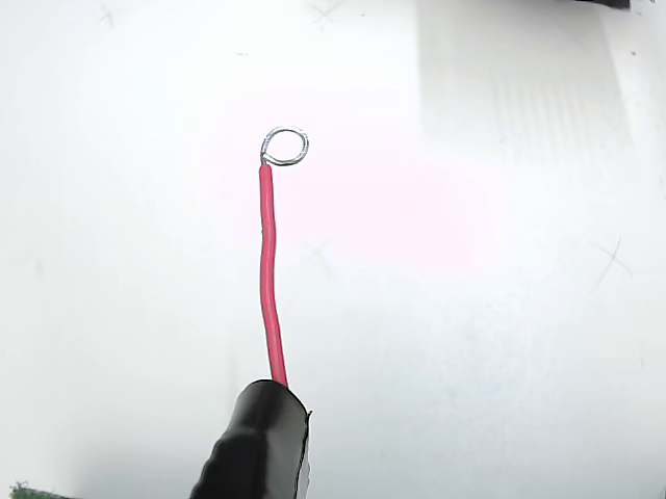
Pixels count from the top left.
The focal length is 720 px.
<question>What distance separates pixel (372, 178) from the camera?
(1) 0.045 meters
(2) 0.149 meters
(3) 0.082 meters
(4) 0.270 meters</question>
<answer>4</answer>
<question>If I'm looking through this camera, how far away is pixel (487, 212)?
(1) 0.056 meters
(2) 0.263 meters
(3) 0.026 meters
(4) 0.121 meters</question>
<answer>2</answer>
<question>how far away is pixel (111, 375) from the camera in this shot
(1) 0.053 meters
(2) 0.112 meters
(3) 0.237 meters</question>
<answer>3</answer>
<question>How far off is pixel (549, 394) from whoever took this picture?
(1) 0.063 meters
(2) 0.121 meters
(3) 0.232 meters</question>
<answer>3</answer>
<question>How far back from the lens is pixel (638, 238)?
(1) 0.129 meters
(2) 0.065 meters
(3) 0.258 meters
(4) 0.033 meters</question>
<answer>3</answer>
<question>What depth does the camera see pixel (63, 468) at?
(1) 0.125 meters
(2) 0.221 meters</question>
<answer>2</answer>
